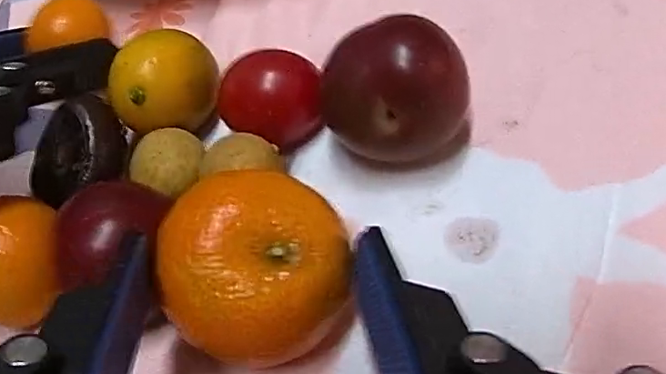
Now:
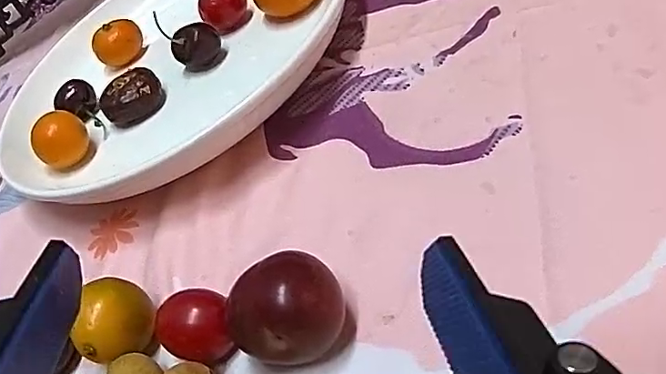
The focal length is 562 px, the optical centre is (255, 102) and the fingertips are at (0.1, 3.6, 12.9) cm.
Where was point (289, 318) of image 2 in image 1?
[410, 89]
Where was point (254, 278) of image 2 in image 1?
[367, 37]
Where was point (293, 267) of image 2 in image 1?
[417, 31]
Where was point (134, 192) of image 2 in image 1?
out of view
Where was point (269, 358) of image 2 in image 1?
[367, 145]
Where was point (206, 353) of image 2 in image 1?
[278, 132]
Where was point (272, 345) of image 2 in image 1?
[380, 124]
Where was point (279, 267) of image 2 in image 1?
[401, 28]
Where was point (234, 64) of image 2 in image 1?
out of view
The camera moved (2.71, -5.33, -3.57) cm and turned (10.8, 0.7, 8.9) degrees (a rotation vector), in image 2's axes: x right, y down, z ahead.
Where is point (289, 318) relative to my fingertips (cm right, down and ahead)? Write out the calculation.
Match in image 1: (410, 89)
Lens distortion: too large to triangulate
Depth ~ 16.8 cm
Right of the camera ~ 1.1 cm
Down from the camera ~ 6.8 cm
Offset = (right, down, depth) - fingertips = (1.1, 6.8, 16.8) - (0.1, 3.6, 12.9) = (1.0, 3.2, 3.9) cm
Would closing now pinch that exact spot? no
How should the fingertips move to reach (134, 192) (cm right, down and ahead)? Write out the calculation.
Match in image 1: out of view, so can't triangulate
Depth ~ 26.2 cm
Right of the camera ~ -5.8 cm
Down from the camera ~ 4.3 cm
Offset = (right, down, depth) - fingertips = (-5.8, 4.3, 26.2) - (0.1, 3.6, 12.9) = (-5.9, 0.7, 13.3) cm
Would closing now pinch that exact spot? no
